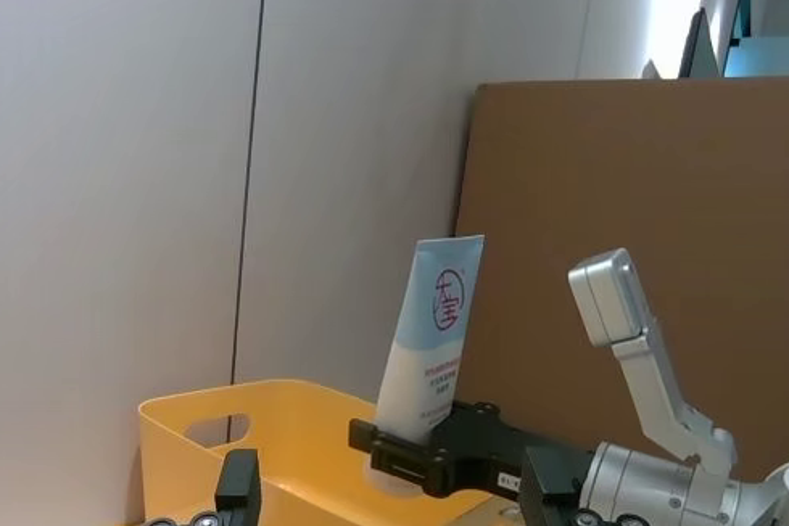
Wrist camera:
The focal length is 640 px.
<question>What is the maximum extent of the tube located at 421,378?</question>
<answer>around 5.0 in</answer>
<question>camera to the tube located at 421,378 distance pls</question>
<answer>Maybe 15.4 in.</answer>
